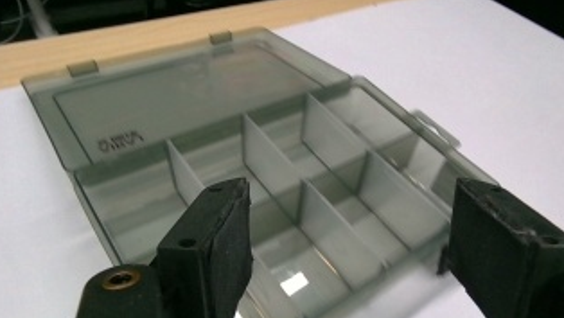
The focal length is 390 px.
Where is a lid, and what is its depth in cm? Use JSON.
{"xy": [121, 105], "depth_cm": 26.6}
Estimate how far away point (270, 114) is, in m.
0.256
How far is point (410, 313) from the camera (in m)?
0.213
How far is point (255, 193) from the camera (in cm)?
25.3
